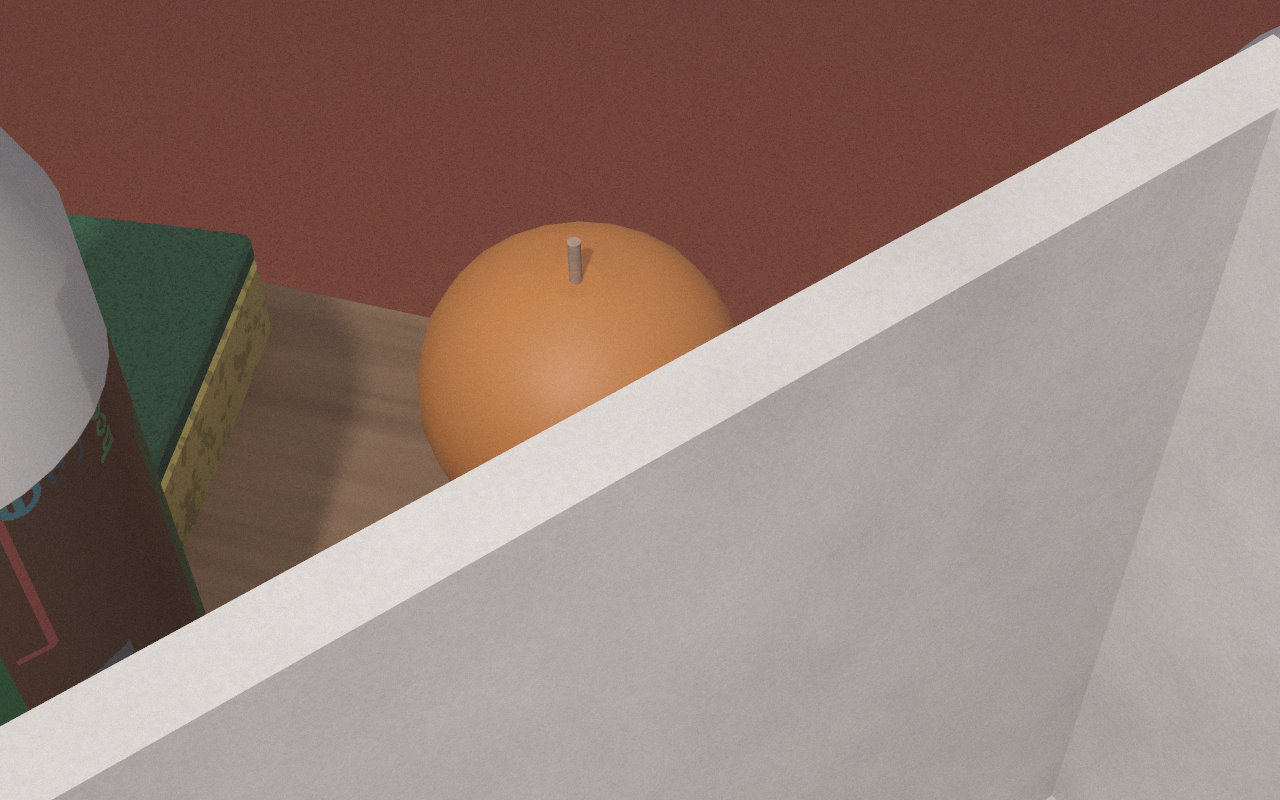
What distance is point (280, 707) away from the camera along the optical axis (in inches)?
6.89

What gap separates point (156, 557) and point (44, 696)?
2.7 centimetres

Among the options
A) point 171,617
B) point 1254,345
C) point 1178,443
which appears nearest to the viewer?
point 1254,345

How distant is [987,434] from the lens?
0.748 feet

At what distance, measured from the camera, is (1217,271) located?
0.24 meters

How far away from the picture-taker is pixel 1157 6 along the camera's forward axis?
161.4 cm

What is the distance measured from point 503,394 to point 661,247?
45 millimetres

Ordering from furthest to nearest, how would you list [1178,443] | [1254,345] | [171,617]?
[171,617] → [1178,443] → [1254,345]

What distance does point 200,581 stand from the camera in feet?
1.25

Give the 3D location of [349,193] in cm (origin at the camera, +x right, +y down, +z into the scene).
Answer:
(-22.8, -16.2, 148.2)

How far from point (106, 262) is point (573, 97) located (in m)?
1.17

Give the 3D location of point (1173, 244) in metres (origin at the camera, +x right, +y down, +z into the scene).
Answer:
(0.063, -0.019, 0.224)

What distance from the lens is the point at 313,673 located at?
175 millimetres

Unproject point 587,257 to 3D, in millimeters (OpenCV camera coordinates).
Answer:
(-10, -27, 356)

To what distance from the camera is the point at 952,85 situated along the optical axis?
5.096 feet

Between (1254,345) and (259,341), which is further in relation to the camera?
(259,341)

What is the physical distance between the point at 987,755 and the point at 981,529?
76 millimetres

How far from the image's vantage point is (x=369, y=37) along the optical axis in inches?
63.05

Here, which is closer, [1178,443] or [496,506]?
[496,506]

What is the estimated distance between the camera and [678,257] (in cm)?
36.7

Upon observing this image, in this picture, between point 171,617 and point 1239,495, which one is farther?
point 171,617

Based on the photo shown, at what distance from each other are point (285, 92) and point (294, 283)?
218 millimetres

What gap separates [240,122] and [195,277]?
46.51 inches
